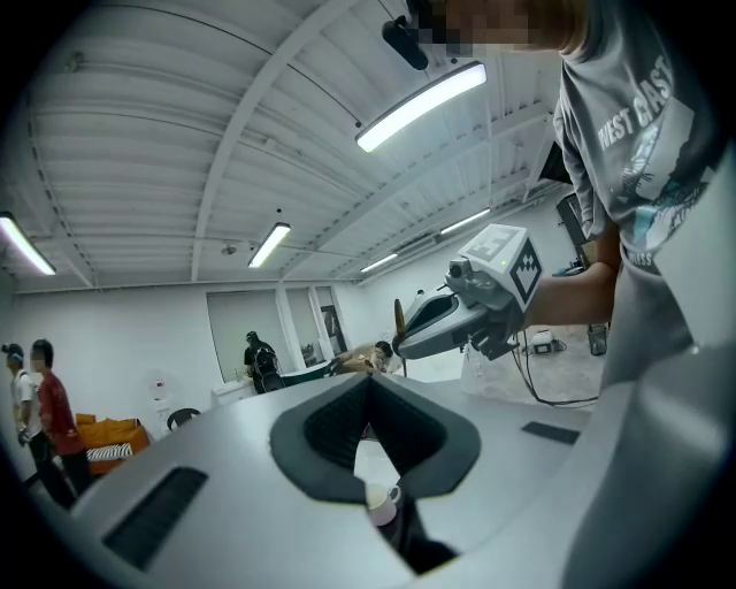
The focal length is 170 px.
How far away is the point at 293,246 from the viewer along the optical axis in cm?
275.0

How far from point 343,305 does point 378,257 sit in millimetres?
1650

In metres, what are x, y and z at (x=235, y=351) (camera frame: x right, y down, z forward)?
(-2.461, 1.120, 2.661)

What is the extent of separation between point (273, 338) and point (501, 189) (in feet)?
17.796

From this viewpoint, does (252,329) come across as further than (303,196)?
Yes

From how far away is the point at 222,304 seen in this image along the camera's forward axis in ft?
8.968

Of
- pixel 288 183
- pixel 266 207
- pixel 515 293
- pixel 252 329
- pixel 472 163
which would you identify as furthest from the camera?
pixel 252 329

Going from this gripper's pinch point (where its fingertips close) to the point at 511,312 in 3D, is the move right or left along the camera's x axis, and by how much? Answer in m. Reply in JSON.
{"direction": "right", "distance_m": 0.133}

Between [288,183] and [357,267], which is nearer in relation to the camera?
[288,183]

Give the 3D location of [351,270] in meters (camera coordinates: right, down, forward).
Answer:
(-0.448, -0.534, 4.541)

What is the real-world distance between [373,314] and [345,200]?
12.223 feet

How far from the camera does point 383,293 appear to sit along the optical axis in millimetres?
5130

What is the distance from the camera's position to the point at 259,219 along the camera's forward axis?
190.3 centimetres

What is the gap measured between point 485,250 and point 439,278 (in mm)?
4571

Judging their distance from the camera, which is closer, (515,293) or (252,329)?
(515,293)

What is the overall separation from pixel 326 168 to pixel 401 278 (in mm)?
3679

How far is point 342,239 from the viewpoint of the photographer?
322.6cm

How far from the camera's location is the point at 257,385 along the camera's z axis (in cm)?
214.6

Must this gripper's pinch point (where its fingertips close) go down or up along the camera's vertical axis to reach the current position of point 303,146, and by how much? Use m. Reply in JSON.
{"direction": "up", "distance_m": 1.330}

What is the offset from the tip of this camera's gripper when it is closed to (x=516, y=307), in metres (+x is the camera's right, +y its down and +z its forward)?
(0.140, -0.037, 0.032)

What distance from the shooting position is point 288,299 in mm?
3947

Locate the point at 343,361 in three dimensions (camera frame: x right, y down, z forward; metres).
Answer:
(-0.517, 1.465, 3.422)

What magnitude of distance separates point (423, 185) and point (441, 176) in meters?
0.288

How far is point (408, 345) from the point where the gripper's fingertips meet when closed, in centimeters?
7.9

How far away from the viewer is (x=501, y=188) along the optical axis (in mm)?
2483

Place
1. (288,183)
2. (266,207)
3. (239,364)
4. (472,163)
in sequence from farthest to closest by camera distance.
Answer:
1. (239,364)
2. (472,163)
3. (266,207)
4. (288,183)

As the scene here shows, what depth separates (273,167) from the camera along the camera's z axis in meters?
1.306
